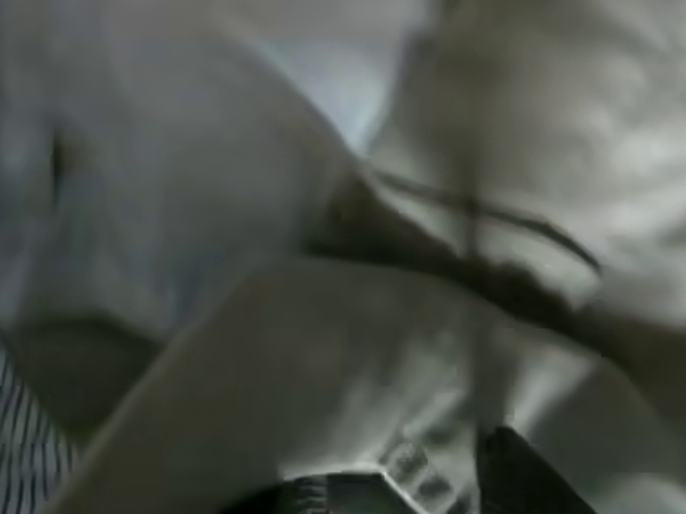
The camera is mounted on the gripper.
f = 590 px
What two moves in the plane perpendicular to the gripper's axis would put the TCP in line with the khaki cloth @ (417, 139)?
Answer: 0.1 in right, 1.7 in up
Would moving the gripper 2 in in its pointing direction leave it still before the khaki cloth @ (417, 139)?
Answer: Nope
